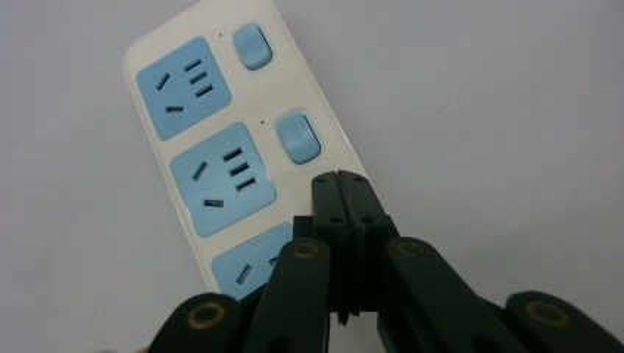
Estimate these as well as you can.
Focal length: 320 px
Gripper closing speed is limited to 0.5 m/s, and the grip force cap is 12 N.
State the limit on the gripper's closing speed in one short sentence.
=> The gripper's closing speed is limited to 0.5 m/s.
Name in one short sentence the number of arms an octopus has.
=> An octopus has eight arms.
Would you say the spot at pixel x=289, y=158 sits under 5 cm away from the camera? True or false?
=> false
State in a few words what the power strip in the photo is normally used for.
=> Powering several electrical devices
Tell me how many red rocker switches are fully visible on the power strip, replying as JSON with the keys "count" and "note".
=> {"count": 0, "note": "The two fully visible switches are blue, not red."}
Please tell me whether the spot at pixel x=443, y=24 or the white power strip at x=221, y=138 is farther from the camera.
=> the spot at pixel x=443, y=24
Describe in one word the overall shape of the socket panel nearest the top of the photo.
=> Square
